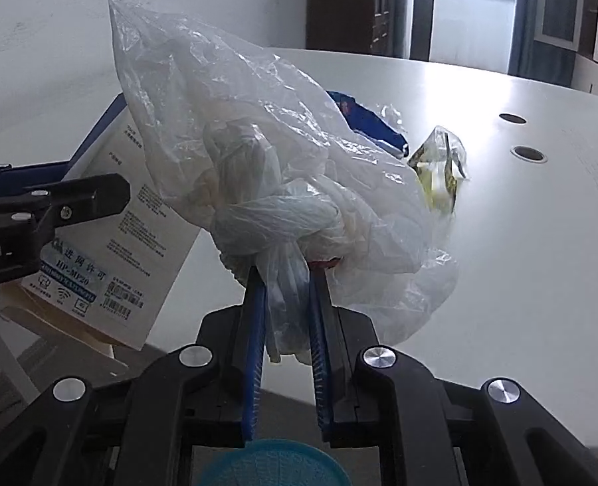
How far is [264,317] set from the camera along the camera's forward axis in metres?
0.105

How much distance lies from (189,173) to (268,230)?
3.2 cm

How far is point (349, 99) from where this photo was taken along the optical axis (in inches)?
19.13

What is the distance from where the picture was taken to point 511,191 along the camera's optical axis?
0.462 meters

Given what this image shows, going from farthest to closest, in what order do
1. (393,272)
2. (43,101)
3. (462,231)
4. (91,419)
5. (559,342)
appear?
1. (43,101)
2. (462,231)
3. (559,342)
4. (393,272)
5. (91,419)

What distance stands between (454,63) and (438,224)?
132.97 inches

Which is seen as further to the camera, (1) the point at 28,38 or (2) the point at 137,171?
(1) the point at 28,38

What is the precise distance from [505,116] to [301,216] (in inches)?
29.89

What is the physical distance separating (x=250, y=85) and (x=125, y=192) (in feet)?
0.271

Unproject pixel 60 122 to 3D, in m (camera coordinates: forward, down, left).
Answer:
(0.638, -0.210, 0.443)

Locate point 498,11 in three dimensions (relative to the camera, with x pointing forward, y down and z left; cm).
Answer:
(273.4, -188.2, -172.7)

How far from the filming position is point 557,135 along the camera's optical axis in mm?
640

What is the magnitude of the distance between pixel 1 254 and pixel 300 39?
8.504 ft

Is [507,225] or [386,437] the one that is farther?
[507,225]

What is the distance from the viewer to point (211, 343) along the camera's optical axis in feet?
0.300

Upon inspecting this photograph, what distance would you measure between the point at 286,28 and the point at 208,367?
2.374 m

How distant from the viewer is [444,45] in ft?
10.189

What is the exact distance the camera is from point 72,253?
166mm

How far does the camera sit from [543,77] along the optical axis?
2.676 metres

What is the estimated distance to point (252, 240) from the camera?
0.382ft

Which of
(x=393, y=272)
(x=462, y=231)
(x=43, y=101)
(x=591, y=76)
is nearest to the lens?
(x=393, y=272)

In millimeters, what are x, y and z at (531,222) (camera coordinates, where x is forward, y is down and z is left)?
(404, -15, -261)

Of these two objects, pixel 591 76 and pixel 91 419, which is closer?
pixel 91 419
